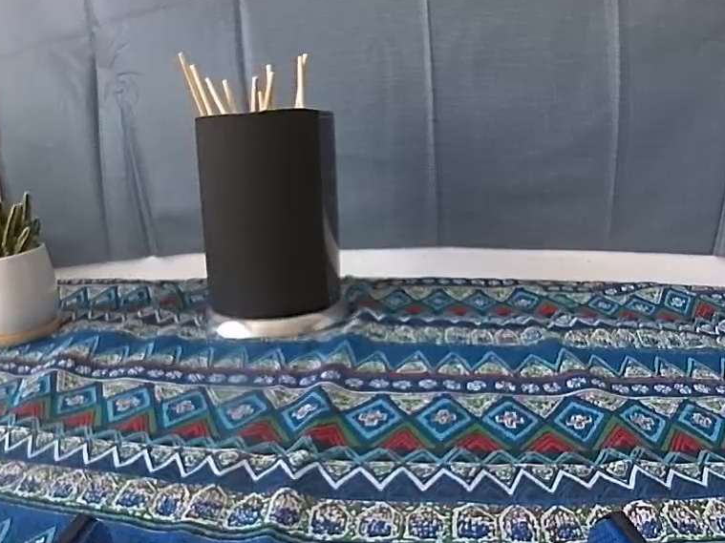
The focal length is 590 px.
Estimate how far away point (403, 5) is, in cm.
53.9
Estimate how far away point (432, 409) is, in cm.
31.2
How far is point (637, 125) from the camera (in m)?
0.546
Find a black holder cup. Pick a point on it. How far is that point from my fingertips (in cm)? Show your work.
Where the fingertips would meet: at (348, 517), depth ≈ 12.9 cm
Black holder cup: at (266, 166), depth ≈ 39.2 cm
Ahead = object depth - fingertip depth = 39.2 - 12.9 = 26.3 cm
Right of the fingertips ≈ -5.4 cm
Down from the fingertips ≈ -16.8 cm
Straight-line distance = √(ahead² + right² + down²) = √(26.3² + (-5.4)² + (-16.8)²) = 31.7 cm
